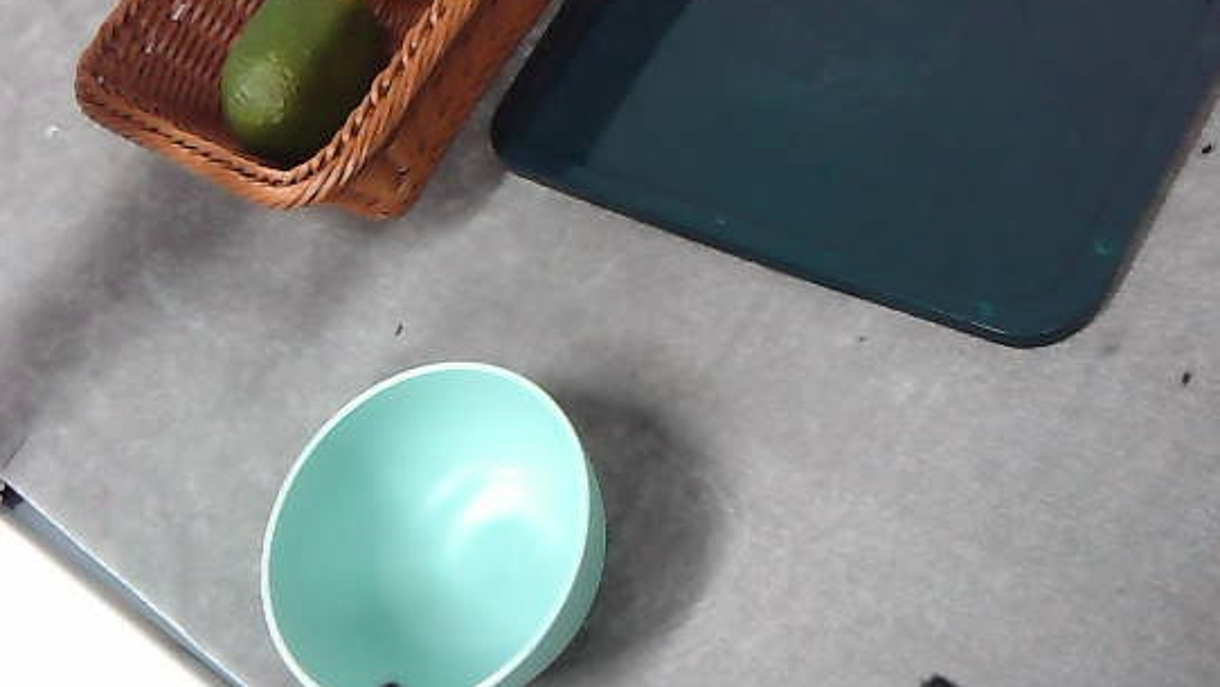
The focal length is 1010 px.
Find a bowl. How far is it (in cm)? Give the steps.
Location: (437, 537)
Endpoints: (264, 540), (604, 540)
Size in the image = 604 - 264 = 340 px
Physical size ~ 11.8 cm
Distance from the camera = focal length * physical size / size in the image = 1010 * 11.8 / 340 = 35.1 cm
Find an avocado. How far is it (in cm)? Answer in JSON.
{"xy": [300, 66], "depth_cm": 44.0}
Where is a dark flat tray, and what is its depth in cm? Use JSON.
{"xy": [892, 116], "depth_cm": 38.3}
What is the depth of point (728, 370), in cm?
37.3
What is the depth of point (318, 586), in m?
0.35
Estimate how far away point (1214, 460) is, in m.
0.31
